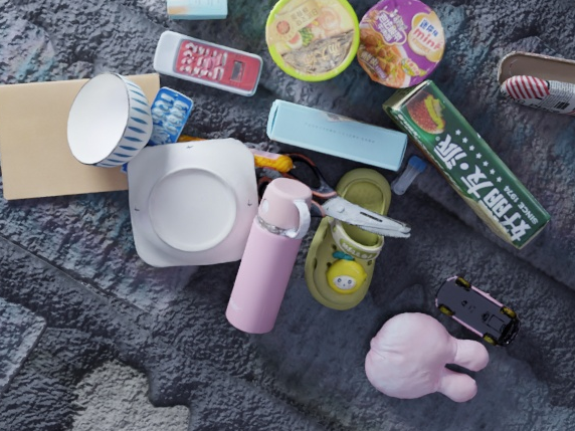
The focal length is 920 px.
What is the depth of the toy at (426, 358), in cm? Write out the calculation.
Edge pixels: (364, 359), (489, 359)
Real span ≈ 16.6 cm
Span in the image = 489 - 364 = 125 px
Depth = focal length · real span / span in the image = 920 · 16.6 / 125 = 122.2 cm
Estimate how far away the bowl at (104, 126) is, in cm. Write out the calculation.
Edge pixels: (109, 73), (109, 167)
Real span ≈ 11.7 cm
Span in the image = 167 - 73 = 94 px
Depth = focal length · real span / span in the image = 920 · 11.7 / 94 = 114.5 cm
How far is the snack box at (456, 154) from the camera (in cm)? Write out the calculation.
Edge pixels: (403, 89), (534, 239)
Real span ≈ 25.6 cm
Span in the image = √((534 - 403)² + (239 - 89)²) = 199 px
Depth = focal length · real span / span in the image = 920 · 25.6 / 199 = 118.4 cm
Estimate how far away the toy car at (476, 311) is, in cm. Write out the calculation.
Edge pixels: (439, 287), (515, 336)
Real span ≈ 12.2 cm
Span in the image = √((515 - 439)² + (336 - 287)²) = 90 px
Depth = focal length · real span / span in the image = 920 · 12.2 / 90 = 124.7 cm
